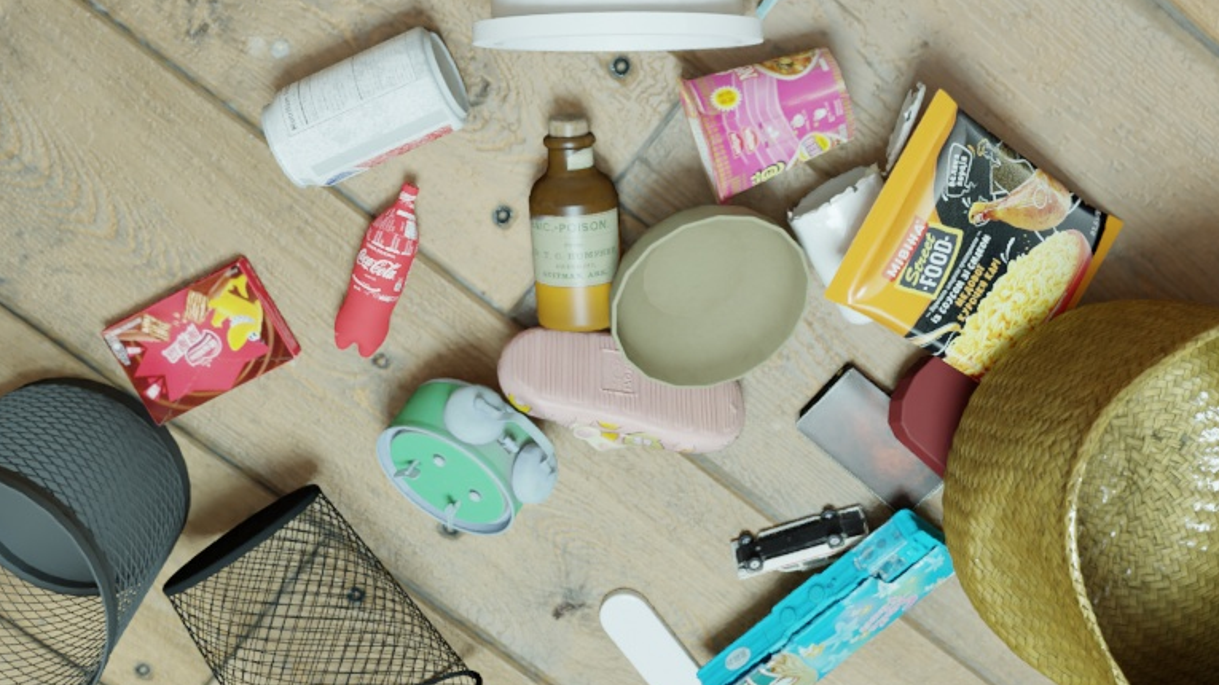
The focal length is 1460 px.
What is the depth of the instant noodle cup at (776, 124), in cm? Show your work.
Edges: (695, 144), (847, 91)
True size: about 11.6 cm
Apparent size = sqrt((847 - 695)^2 + (144 - 91)^2) = 161 px
Distance = focal length * true size / apparent size = 1460 * 11.6 / 161 = 105.2 cm
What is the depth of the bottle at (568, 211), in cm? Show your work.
Edges: (574, 116), (574, 332)
True size: about 16.2 cm
Apparent size = 332 - 116 = 216 px
Distance = focal length * true size / apparent size = 1460 * 16.2 / 216 = 109.5 cm
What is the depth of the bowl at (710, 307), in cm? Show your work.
Edges: (612, 296), (808, 296)
True size: about 14.5 cm
Apparent size = 808 - 612 = 196 px
Distance = focal length * true size / apparent size = 1460 * 14.5 / 196 = 108.0 cm
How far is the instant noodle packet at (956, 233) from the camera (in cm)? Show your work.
Edges: (884, 179), (1085, 291)
True size: about 16.7 cm
Apparent size = sqrt((1085 - 884)^2 + (291 - 179)^2) = 230 px
Distance = focal length * true size / apparent size = 1460 * 16.7 / 230 = 106.0 cm
